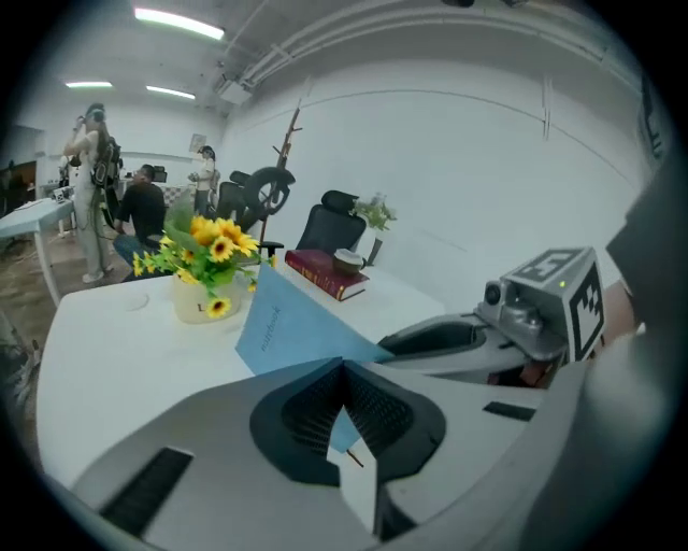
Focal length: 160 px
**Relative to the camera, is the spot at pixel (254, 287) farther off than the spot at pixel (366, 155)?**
Nope

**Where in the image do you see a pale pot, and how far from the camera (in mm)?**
(204, 302), 212 mm

